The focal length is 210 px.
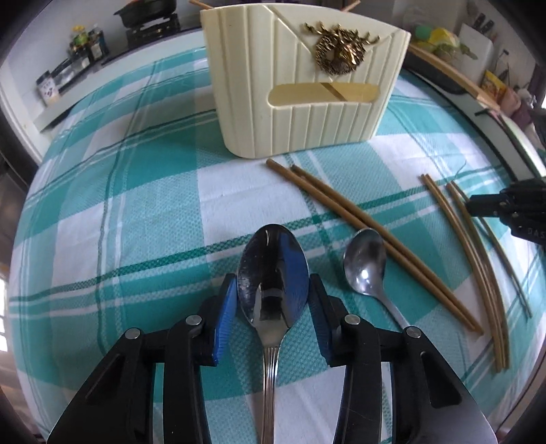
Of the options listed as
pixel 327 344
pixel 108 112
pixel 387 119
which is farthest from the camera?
pixel 108 112

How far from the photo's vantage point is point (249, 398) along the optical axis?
0.092 m

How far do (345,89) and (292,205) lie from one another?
0.101m

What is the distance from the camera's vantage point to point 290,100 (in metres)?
0.131

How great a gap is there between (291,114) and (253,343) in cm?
15.7

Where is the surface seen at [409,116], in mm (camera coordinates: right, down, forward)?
(201, -159, 227)

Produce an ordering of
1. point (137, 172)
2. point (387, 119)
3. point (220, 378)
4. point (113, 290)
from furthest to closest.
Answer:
point (387, 119)
point (137, 172)
point (113, 290)
point (220, 378)

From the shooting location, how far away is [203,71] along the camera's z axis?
0.939 feet

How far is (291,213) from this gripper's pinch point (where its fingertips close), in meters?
0.050

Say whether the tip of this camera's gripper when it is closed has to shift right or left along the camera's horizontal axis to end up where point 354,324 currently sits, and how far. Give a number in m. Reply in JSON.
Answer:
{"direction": "right", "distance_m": 0.034}

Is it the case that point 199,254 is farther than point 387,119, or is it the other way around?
point 387,119

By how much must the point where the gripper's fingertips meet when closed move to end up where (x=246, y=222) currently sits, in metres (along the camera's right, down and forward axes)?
(-0.017, -0.038, 0.016)

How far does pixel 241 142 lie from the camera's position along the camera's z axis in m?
0.159

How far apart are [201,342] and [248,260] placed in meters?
0.052

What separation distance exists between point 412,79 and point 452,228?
42.8 cm

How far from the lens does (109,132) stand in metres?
0.212

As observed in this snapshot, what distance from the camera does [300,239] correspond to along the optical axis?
0.459 ft

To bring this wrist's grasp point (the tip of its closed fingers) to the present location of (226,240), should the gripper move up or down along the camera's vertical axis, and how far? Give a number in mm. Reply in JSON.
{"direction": "up", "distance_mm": 25}

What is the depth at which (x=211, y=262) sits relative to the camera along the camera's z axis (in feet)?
0.433

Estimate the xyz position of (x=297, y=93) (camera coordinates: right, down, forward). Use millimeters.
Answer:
(18, -92, 126)

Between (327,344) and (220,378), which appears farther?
(220,378)

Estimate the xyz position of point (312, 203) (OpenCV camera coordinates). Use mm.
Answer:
(31, -17, 154)

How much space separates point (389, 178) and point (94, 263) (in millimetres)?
268

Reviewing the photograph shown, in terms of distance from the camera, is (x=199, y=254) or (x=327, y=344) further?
(x=199, y=254)

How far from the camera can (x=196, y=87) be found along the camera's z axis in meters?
0.251

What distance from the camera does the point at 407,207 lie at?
0.504 feet

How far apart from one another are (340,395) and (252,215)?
135 mm
